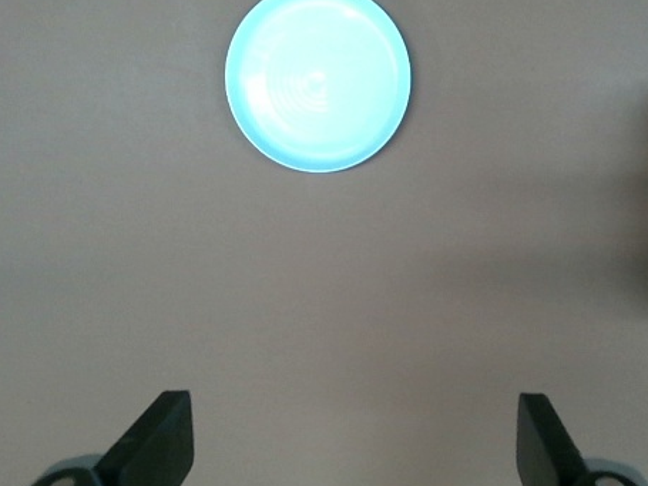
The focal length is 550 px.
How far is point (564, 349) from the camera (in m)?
0.612
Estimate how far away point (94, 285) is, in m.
0.603
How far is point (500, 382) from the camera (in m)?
0.618
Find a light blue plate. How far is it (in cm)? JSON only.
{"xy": [316, 60], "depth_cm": 55.9}
